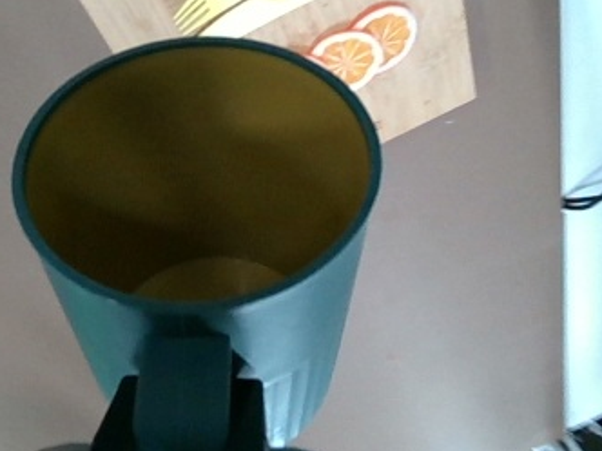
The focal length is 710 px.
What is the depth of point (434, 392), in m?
1.02
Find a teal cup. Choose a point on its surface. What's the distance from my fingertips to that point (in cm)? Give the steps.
Where the fingertips would meet: at (188, 445), depth: about 16.4 cm
Teal cup: at (196, 180), depth: about 21.9 cm
Forward = object depth - fingertip depth = 21.9 - 16.4 = 5.5 cm
Right of the fingertips: about -0.1 cm
Down from the fingertips: about -6.2 cm
Straight-line distance = sqrt(forward^2 + right^2 + down^2) = sqrt(5.5^2 + (-0.1)^2 + (-6.2)^2) = 8.3 cm
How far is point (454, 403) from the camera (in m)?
1.07
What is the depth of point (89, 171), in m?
0.20
